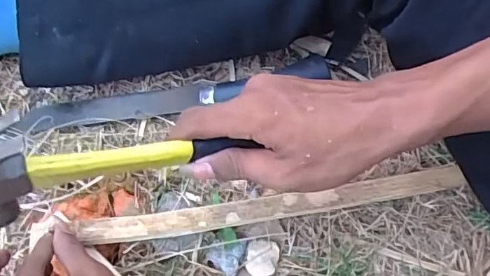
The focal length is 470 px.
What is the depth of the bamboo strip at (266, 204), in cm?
38.2
